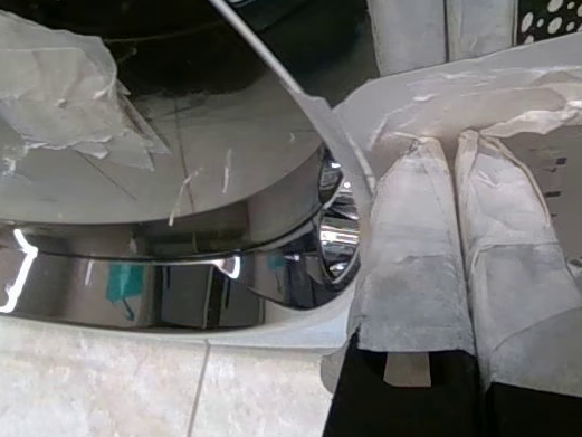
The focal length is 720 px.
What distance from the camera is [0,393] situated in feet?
2.647

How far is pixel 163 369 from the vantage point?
77.6 centimetres

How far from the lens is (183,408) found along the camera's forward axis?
759 millimetres

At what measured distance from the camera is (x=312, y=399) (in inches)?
29.02

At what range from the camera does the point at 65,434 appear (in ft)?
2.555

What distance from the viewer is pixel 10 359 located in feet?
2.679

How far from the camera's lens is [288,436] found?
0.726 meters
